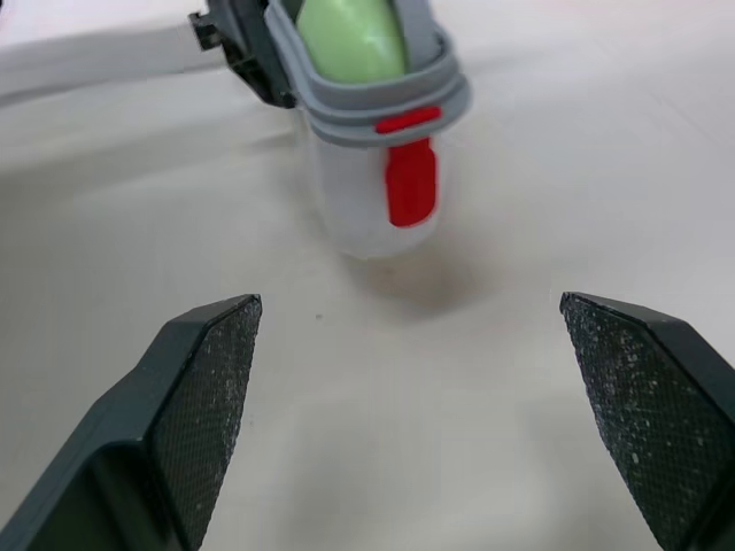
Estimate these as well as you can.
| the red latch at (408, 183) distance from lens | 0.138m |
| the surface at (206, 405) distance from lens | 0.070m |
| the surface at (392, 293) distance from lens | 0.183m |
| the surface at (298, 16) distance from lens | 0.137m |
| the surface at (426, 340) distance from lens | 0.166m |
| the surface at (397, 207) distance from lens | 0.144m |
